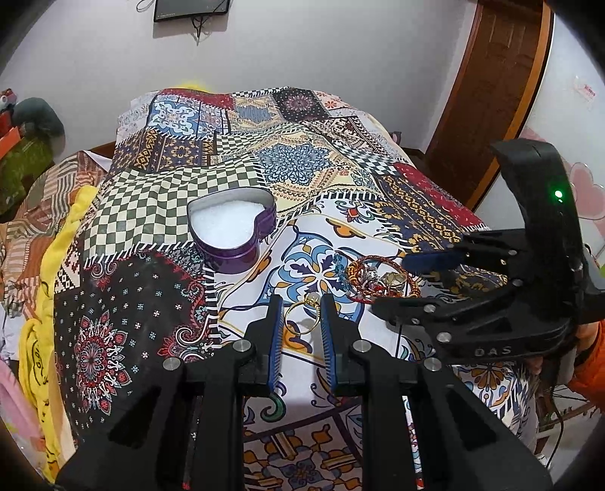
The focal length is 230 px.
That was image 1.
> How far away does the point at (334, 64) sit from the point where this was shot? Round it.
46 inches
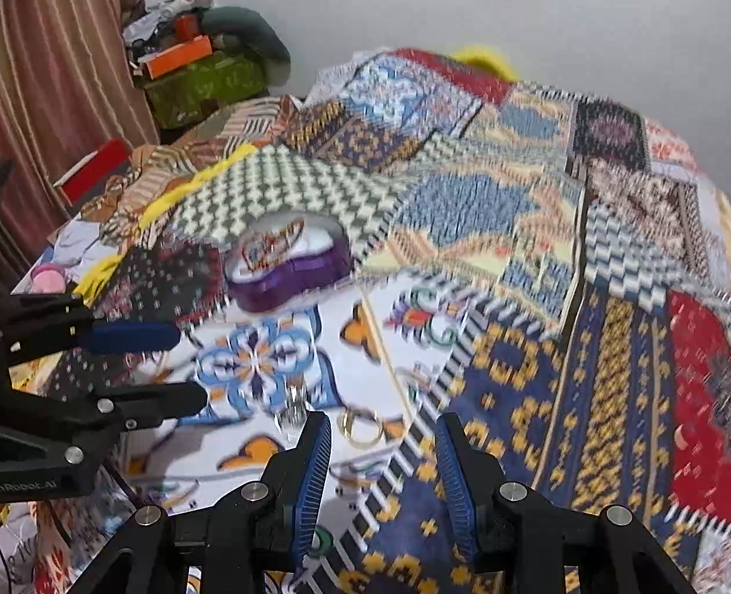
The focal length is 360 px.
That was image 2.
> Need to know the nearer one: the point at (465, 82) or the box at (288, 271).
the box at (288, 271)
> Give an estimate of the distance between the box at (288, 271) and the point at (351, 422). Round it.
5 inches
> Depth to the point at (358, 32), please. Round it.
48 inches
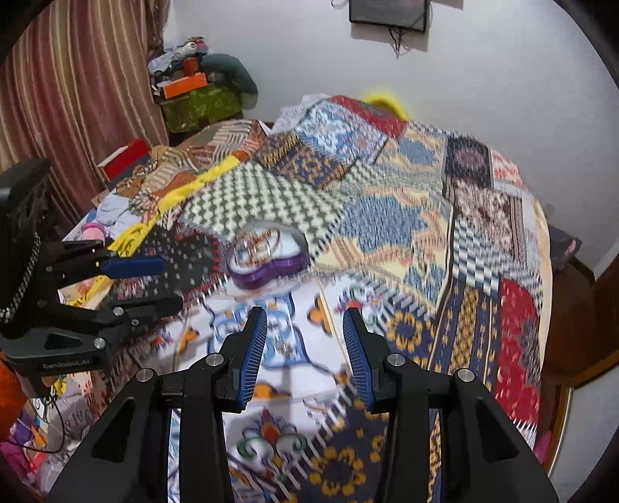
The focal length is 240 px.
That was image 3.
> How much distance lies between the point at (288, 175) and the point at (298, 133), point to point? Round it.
5 inches
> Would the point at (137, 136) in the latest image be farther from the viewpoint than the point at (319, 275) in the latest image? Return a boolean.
true
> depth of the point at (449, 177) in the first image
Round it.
67 inches
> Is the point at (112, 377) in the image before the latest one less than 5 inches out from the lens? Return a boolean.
false
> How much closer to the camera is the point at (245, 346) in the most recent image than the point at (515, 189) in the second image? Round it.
10 inches
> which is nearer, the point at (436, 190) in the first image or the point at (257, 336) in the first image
the point at (257, 336) in the first image
